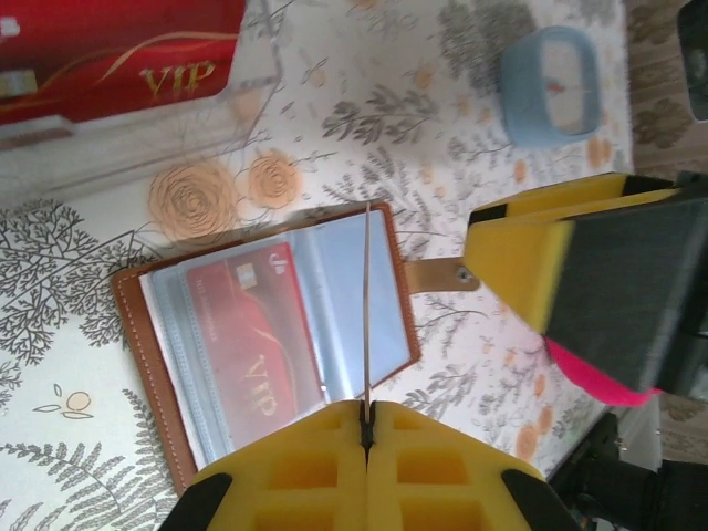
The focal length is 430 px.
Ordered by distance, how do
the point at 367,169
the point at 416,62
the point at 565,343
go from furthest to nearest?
1. the point at 416,62
2. the point at 367,169
3. the point at 565,343

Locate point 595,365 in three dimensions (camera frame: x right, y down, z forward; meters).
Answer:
(0.070, 0.029, 0.127)

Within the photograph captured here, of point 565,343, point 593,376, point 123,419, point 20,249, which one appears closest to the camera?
point 565,343

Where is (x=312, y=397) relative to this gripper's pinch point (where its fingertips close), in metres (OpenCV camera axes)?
(-0.025, 0.033, 0.127)

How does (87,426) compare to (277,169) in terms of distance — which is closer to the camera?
(87,426)

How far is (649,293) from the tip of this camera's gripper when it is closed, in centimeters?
8.6

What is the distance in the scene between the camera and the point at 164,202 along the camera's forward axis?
0.18m

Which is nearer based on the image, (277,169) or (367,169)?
(277,169)

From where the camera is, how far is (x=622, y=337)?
122mm

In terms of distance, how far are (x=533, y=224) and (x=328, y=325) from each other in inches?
5.05

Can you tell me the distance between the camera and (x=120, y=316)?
17.0 centimetres

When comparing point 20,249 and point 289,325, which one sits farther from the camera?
point 289,325

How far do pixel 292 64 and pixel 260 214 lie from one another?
0.08m

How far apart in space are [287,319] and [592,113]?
0.33 metres

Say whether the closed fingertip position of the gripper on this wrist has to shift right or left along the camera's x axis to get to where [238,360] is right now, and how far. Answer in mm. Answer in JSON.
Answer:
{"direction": "left", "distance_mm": 55}

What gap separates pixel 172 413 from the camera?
0.18 meters

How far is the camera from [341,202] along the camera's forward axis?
0.25m

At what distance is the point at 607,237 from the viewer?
117 millimetres

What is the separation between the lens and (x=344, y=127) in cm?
24.6

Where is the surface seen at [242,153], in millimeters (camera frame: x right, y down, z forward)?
(-55, -54, 205)

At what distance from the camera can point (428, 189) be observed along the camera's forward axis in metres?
0.29

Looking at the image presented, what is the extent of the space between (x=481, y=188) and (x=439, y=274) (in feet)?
0.36

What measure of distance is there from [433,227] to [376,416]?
0.23 m

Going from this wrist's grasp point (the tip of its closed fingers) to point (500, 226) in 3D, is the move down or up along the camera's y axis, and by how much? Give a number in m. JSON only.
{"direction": "up", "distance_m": 0.047}

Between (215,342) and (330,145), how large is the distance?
12.2cm

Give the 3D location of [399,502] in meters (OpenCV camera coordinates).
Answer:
(0.005, 0.031, 0.056)

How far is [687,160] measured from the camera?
58.6 centimetres
